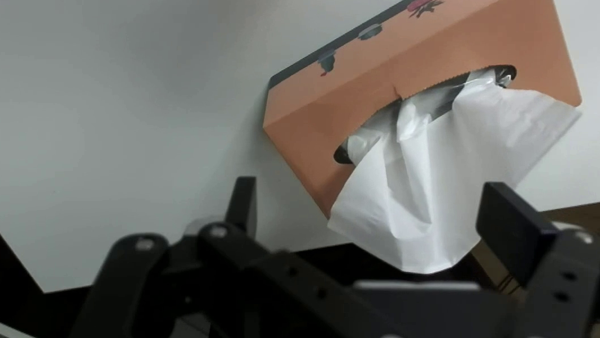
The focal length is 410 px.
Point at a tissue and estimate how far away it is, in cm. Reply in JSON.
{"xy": [466, 135], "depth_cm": 29.4}
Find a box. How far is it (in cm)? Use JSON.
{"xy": [477, 22], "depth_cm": 30.5}
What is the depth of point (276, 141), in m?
0.358
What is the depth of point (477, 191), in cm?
26.7
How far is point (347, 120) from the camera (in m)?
0.346
